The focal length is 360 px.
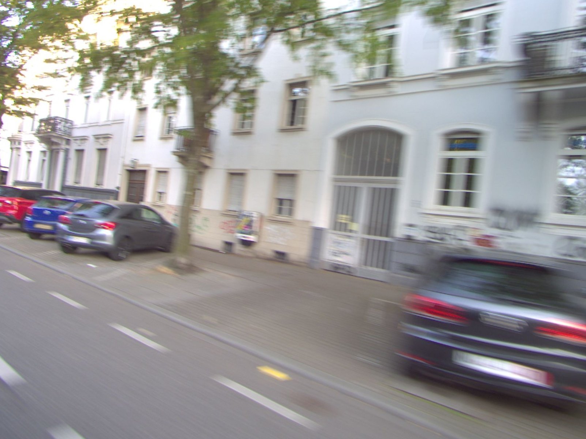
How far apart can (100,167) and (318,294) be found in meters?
18.3

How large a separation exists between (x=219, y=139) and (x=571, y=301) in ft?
44.5

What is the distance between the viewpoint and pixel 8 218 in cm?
1240

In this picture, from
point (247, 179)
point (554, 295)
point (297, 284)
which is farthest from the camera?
point (247, 179)

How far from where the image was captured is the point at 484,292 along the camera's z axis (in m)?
3.32

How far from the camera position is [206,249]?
46.1 ft

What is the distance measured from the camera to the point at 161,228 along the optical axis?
1107 cm

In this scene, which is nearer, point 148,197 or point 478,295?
point 478,295

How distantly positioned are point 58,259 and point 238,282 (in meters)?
4.44

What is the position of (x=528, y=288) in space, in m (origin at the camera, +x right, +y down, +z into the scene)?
(2.14, 0.61, 3.27)

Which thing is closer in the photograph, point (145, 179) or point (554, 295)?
point (554, 295)

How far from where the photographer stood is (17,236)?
11944 millimetres

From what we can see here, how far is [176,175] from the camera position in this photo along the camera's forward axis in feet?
54.2

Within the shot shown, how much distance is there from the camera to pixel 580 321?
10.2ft

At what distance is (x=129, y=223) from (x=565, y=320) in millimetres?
9266

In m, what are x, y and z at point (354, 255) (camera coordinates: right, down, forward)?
(1.89, 1.09, 11.16)

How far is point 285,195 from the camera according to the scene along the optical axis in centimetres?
1283

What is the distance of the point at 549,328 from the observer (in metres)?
3.03

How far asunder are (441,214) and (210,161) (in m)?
9.45

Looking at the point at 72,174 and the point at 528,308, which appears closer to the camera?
the point at 528,308

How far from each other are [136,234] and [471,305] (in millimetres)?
8816

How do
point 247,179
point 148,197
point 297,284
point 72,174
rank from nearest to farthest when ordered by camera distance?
point 297,284, point 247,179, point 148,197, point 72,174

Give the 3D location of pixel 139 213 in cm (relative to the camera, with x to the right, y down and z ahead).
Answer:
(-428, -15, 1009)
